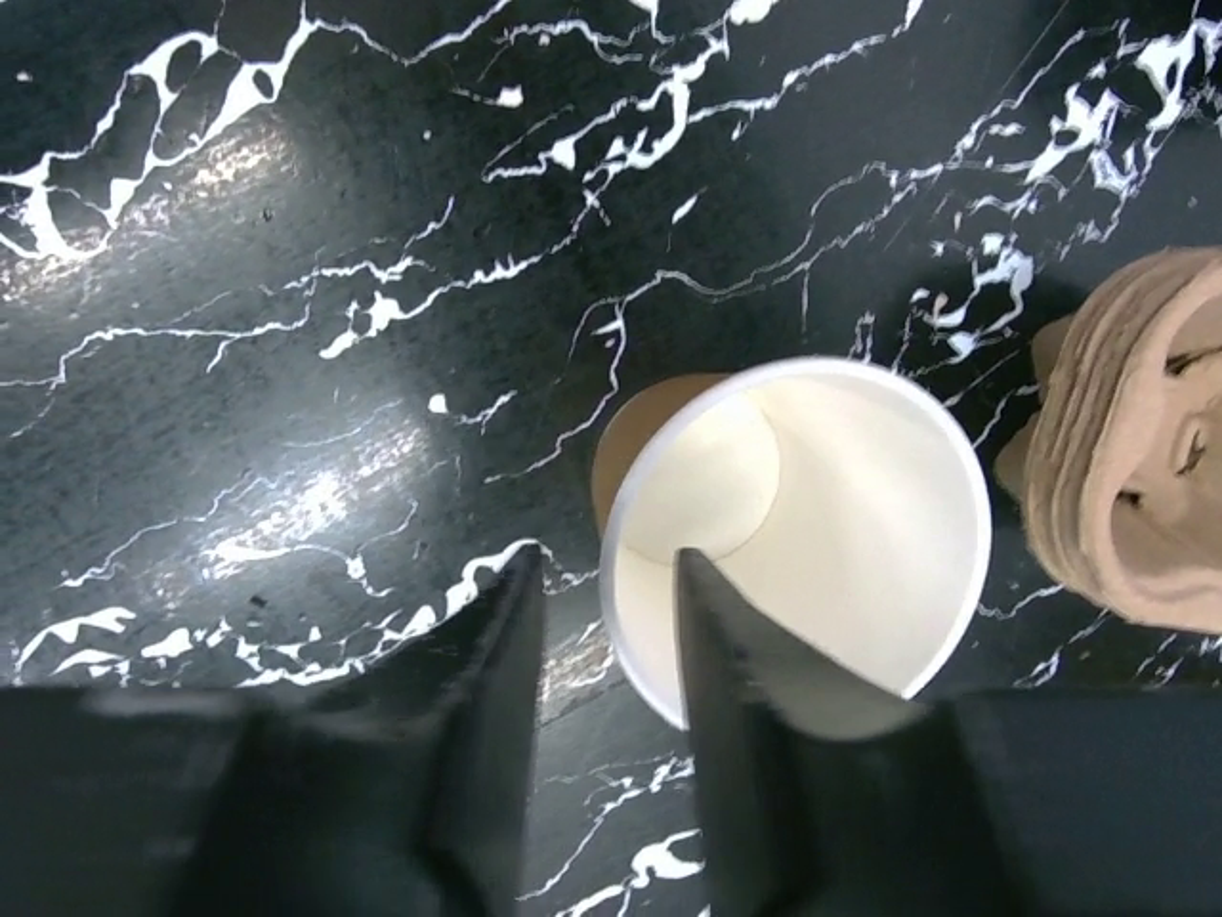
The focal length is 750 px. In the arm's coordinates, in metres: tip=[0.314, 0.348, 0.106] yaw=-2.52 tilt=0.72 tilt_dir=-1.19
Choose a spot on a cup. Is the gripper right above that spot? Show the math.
Cup: pixel (821, 476)
Spot straight below the gripper: (607, 560)
Gap right in the image ≈ 0.073 m
Gap up in the image ≈ 0.004 m
Image right, in the arm's axes = (cos(yaw), sin(yaw)) = (cos(-2.52), sin(-2.52)) = (-0.813, -0.582)
Image up, in the arm's axes = (-sin(yaw), cos(yaw)) = (0.582, -0.813)
Move = gap right × image right + gap up × image up = 0.073 × (-0.813, -0.582) + 0.004 × (0.582, -0.813) = (-0.057, -0.046) m
Target = tip + move = (0.314, 0.348) + (-0.057, -0.046) = (0.257, 0.302) m
Distance to move = √((-0.057)² + (-0.046)²) = 0.073 m
Lined up (within 0.02 m)? 0.073 ≥ 0.02, so no
